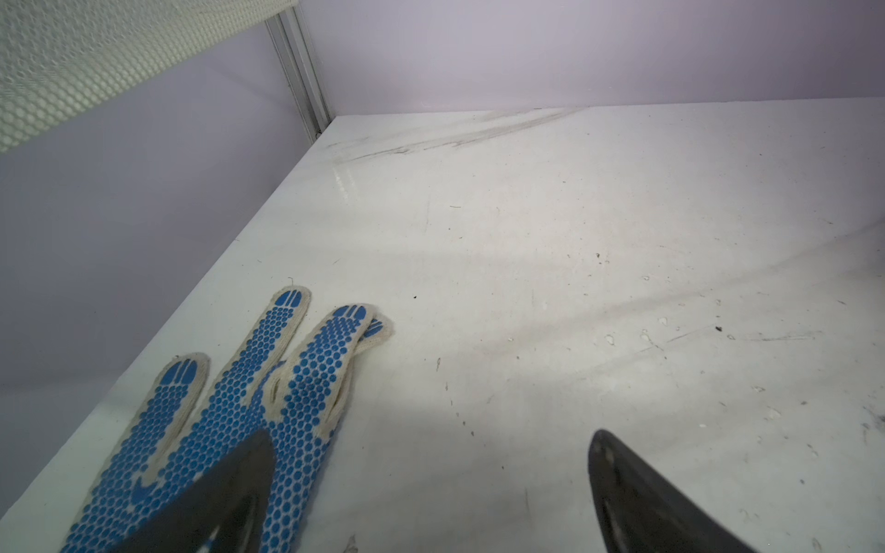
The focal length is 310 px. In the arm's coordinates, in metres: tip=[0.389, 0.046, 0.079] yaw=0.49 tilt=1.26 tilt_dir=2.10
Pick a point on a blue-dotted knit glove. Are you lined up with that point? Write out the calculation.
Blue-dotted knit glove: at (230, 408)
Spot straight below the gripper: (450, 501)
Error right in the picture: about -0.118 m
Error up in the picture: about 0.042 m
Picture right, in the arm's axes = (cos(yaw), sin(yaw)) = (cos(0.49), sin(0.49)) = (0.882, 0.471)
Picture up, in the arm's axes = (-sin(yaw), cos(yaw)) = (-0.471, 0.882)
Move = error right * picture right + error up * picture up = -0.118 * (0.882, 0.471) + 0.042 * (-0.471, 0.882) = (-0.124, -0.019) m
Goal = tip + move = (0.389, 0.046) + (-0.124, -0.019) = (0.265, 0.027) m
Distance to move = sqrt((-0.124)^2 + (-0.019)^2) = 0.125 m
Lined up (within 0.02 m)? 0.125 >= 0.02, so no
